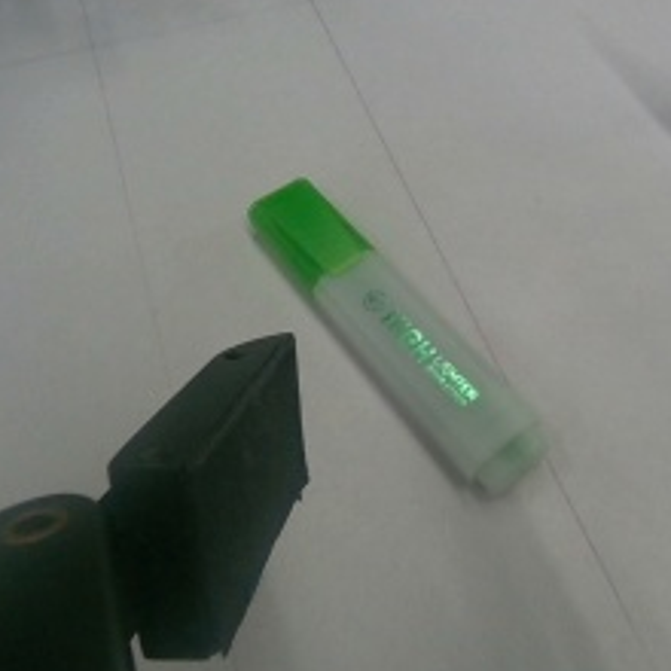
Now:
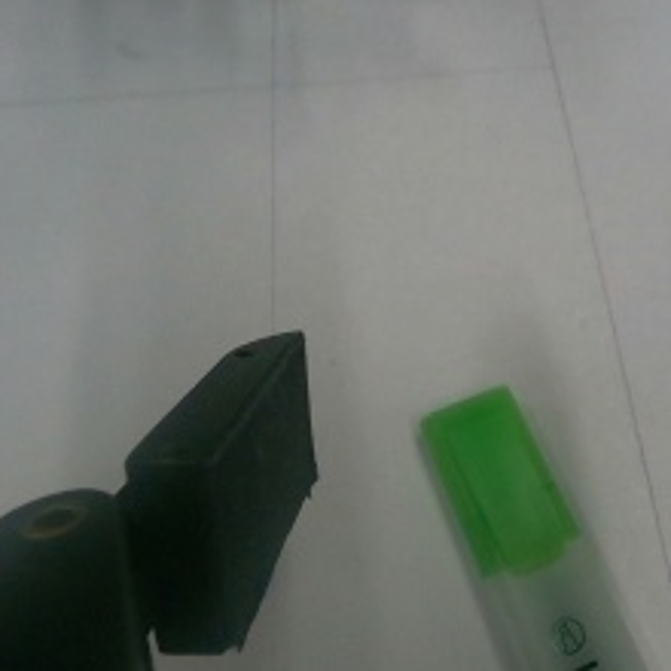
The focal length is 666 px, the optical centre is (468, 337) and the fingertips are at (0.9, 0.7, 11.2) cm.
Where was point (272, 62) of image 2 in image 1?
[88, 31]
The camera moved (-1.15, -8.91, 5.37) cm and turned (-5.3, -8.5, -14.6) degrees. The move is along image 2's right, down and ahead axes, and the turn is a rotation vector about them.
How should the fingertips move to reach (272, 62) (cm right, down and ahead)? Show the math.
Same point in image 1: (88, 31)
Lens distortion: small
With the camera's turn undone = (88, 31) rotated by (5.3, 8.5, 14.6) degrees = (286, -99)
Shift in y = -99 - 62 = -161 px
Pixels from centre = -99 - 337 = -436 px
Depth = (focal length × move down - pixels from centre × move ahead) / shift = (666 × (-8.91) - (-436) × 5.37) / (-161) = (-5934.06 - (-2341.32)) / (-161) = -3592.74 / (-161) = 22.3 cm
Right of the camera = (x - centre x) × depth / focal length = (272 - 468) × 22.3 / 666 = -6.6 cm
Down from the camera = (y - centre y) × depth / focal length = (62 - 337) × 22.3 / 666 = -9.2 cm
Offset = (right, down, depth) - fingertips = (-6.6, -9.2, 22.3) - (0.9, 0.7, 11.2) = (-7.5, -9.9, 11.1) cm
Between the fingers? no
